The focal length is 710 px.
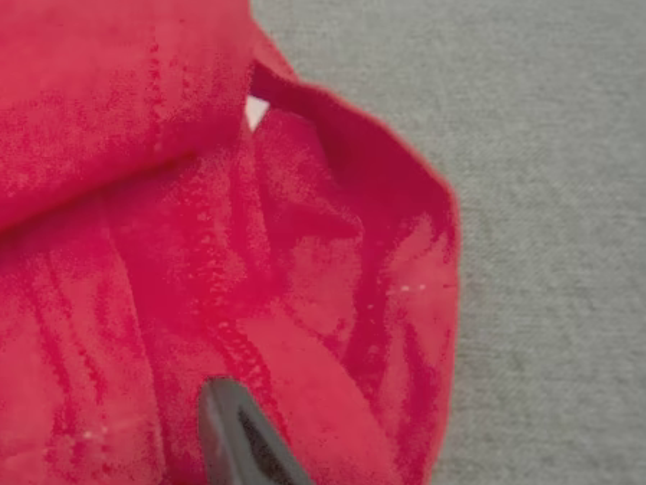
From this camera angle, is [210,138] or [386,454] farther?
[210,138]

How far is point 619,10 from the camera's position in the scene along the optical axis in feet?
0.822

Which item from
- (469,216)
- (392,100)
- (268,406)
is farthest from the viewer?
(392,100)

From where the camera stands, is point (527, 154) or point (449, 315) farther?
point (527, 154)

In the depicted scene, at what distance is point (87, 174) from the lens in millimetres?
126

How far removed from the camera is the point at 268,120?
15.9 cm

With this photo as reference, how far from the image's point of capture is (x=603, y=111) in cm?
20.5

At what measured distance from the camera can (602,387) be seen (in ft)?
0.460

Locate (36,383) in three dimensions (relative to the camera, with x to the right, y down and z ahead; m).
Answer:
(-0.045, 0.022, 0.107)

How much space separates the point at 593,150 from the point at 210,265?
0.100m

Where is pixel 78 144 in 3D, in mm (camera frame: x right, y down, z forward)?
(-41, -18, 123)

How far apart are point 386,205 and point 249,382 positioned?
4.9cm

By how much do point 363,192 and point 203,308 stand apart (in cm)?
4.3

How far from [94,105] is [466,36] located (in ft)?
0.423

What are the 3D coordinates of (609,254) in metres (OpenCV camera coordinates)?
(0.055, 0.004, 0.166)

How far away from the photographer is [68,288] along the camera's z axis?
0.398 feet

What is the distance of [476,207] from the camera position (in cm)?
16.9

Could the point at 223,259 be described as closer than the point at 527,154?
Yes

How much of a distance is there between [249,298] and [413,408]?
0.034 m

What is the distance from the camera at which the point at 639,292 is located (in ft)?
0.522

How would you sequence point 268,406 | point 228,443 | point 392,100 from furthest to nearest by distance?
point 392,100 > point 268,406 > point 228,443

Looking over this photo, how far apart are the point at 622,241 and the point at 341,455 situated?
0.083 metres

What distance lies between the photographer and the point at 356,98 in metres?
0.193
